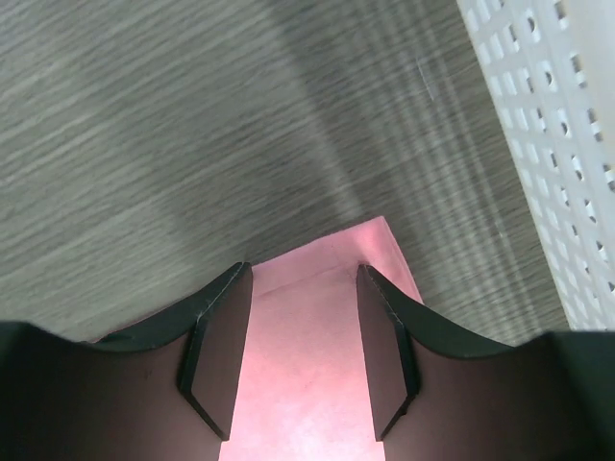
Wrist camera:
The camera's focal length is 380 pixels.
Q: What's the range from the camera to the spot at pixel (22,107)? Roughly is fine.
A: ~14cm
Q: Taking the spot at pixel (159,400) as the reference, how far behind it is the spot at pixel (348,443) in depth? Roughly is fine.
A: ~11cm
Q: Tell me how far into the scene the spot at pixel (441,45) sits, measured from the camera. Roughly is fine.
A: ~14cm
